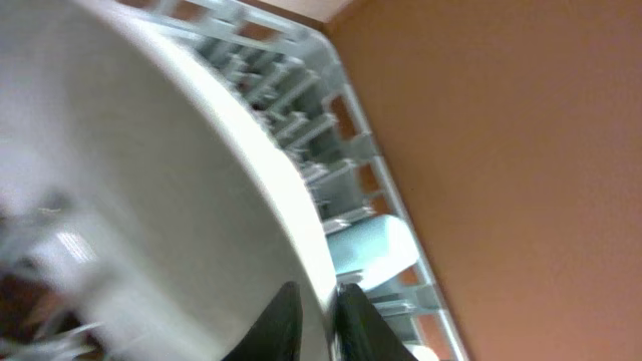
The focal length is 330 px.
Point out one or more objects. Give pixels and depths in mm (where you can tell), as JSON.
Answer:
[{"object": "white plate", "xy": [151, 201]}, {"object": "grey dishwasher rack", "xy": [301, 130], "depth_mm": 428}]

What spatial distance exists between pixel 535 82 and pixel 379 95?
0.265 m

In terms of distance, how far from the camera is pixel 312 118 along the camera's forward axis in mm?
433

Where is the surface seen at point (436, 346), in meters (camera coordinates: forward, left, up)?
(0.399, -0.146, -0.206)

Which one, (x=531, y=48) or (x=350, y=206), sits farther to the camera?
(x=531, y=48)

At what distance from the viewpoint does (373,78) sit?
0.660m

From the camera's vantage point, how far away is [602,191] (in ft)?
1.589

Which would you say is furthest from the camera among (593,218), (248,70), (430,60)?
(430,60)

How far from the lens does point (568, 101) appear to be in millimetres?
494

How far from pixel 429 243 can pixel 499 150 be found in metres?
0.217

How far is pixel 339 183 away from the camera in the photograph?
432 mm

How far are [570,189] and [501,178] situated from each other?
9.7 centimetres

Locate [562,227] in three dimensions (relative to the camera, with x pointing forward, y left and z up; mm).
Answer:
(519, -393, -77)

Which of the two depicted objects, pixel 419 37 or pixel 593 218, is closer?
pixel 593 218

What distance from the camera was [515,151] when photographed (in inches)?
21.29

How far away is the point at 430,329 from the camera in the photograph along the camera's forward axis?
0.392 metres

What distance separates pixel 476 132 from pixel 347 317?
0.578 metres

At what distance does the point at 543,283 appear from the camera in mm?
547
